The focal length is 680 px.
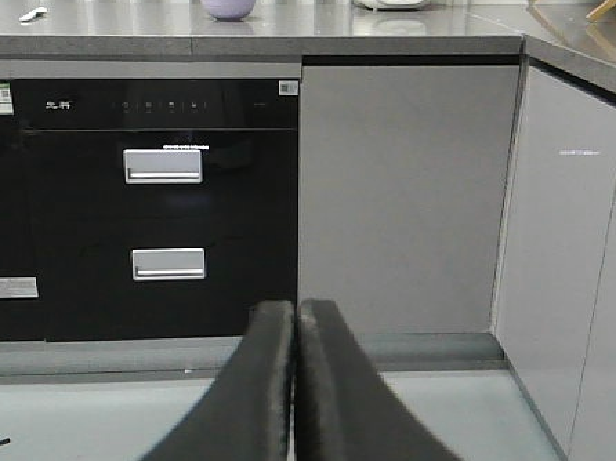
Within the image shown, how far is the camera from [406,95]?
1.432 metres

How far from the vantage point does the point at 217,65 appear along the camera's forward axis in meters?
1.383

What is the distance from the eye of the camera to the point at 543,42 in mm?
1311

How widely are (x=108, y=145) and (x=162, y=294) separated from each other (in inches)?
14.81

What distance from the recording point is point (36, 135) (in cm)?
141.7

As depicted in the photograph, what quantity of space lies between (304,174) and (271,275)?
261 mm

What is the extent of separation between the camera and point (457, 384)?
167.0 cm

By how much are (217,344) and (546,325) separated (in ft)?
2.463

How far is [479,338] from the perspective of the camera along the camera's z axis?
1721 mm

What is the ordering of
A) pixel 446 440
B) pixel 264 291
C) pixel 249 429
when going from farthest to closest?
pixel 264 291 → pixel 446 440 → pixel 249 429

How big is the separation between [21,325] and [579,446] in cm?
120.3

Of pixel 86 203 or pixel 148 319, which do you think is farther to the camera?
pixel 148 319

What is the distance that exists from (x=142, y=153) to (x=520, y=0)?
121.5cm

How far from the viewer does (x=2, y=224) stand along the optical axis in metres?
1.493

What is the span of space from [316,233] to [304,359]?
146.1cm

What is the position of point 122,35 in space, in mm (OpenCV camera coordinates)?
(-369, -389, 1337)

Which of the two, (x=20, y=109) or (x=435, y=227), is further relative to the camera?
(x=435, y=227)

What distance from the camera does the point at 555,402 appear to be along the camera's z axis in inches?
53.24

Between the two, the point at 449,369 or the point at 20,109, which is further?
the point at 449,369

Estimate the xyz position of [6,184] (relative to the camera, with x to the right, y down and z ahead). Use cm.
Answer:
(-64.2, -9.9, 145.5)

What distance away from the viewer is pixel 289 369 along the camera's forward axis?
94 millimetres

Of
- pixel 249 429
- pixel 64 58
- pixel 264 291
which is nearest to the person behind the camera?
pixel 249 429

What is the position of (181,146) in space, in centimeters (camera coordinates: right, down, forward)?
(-26.9, -17.9, 145.1)
